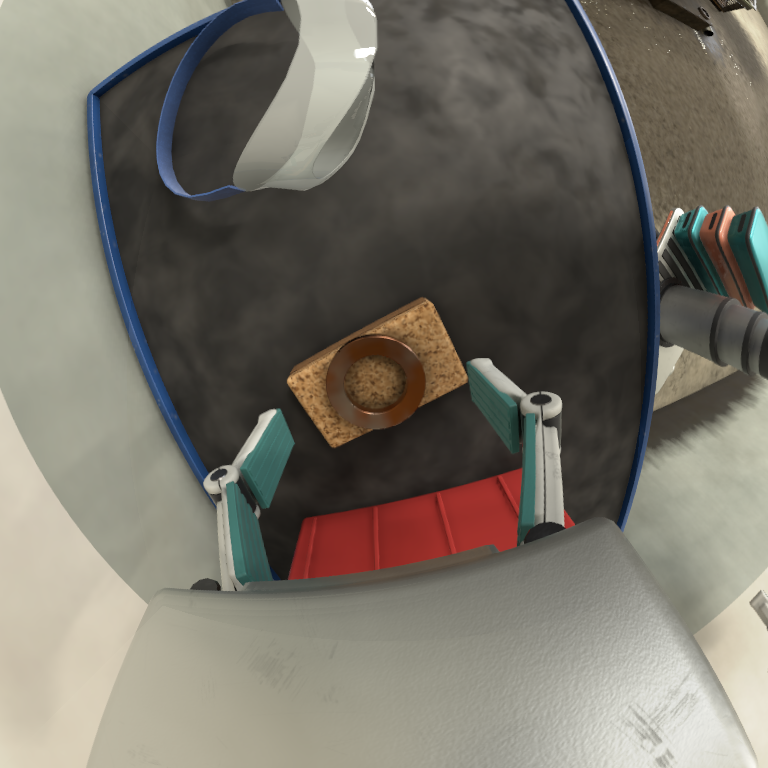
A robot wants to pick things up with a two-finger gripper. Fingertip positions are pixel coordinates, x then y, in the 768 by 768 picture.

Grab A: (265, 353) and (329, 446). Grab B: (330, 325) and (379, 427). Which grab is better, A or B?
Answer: B

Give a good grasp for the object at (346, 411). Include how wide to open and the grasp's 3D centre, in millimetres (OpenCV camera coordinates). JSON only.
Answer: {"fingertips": [[315, 335], [369, 434]], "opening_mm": 87, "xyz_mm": [-30, 3, 238]}

